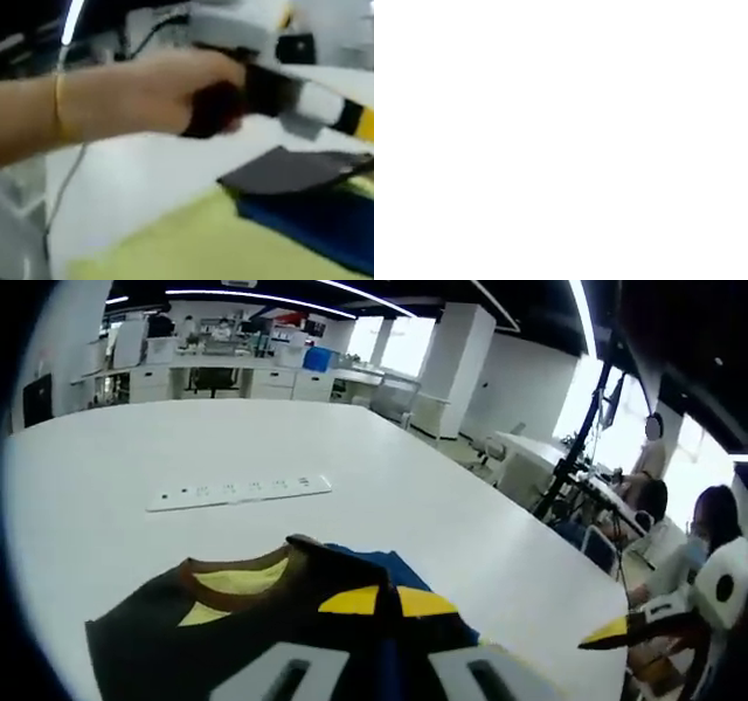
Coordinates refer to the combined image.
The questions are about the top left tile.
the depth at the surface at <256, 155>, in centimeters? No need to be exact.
50 cm.
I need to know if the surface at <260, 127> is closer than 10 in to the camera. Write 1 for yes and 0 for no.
0
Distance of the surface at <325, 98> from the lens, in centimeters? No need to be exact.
18 cm.
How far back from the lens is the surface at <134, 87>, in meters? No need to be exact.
0.20 m.
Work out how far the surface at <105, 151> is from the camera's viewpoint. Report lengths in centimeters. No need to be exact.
78 cm.
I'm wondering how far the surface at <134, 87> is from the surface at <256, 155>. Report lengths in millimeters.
342 mm.
